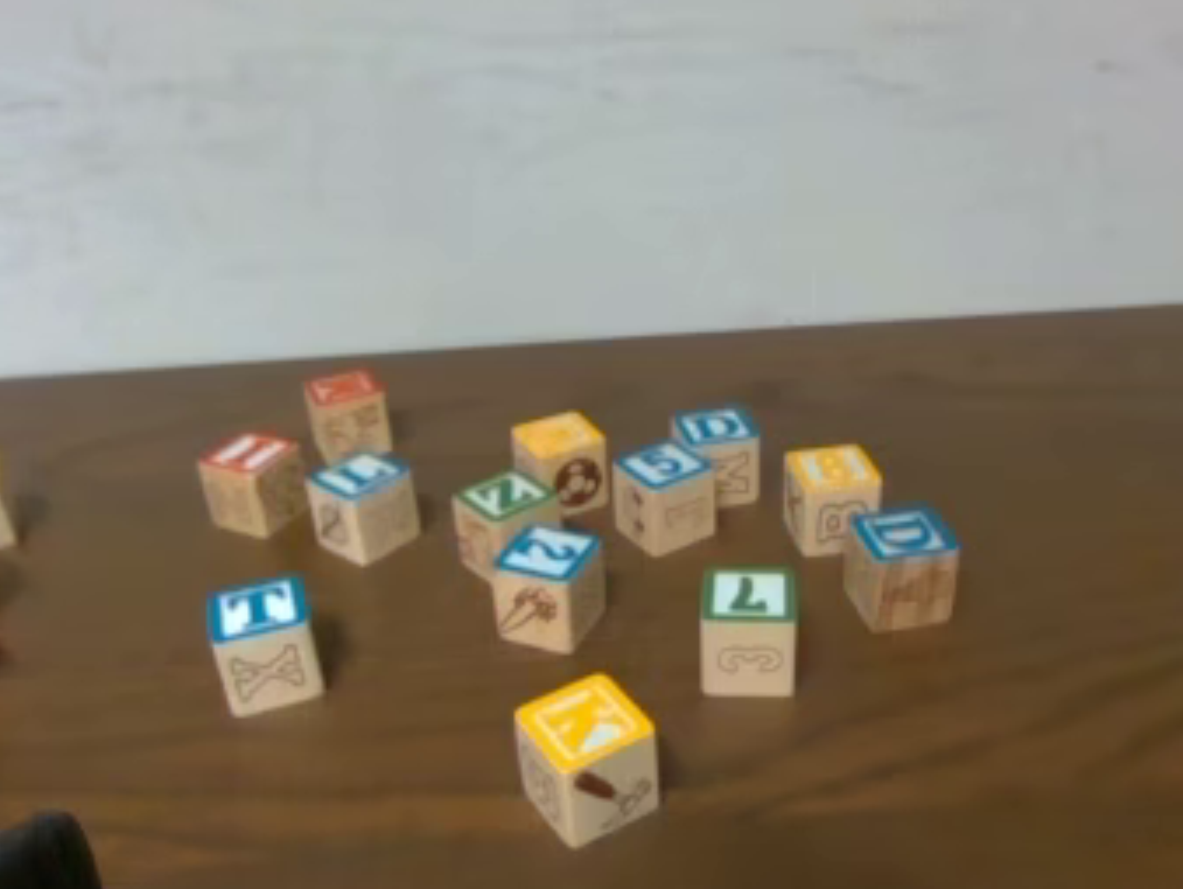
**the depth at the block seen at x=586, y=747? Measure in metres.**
Close to 0.305 meters.

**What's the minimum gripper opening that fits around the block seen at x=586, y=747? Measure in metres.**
Approximately 0.039 meters.

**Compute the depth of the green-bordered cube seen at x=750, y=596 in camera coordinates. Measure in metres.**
I'd estimate 0.359 meters.

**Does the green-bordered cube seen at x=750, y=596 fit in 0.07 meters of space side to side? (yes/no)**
Yes

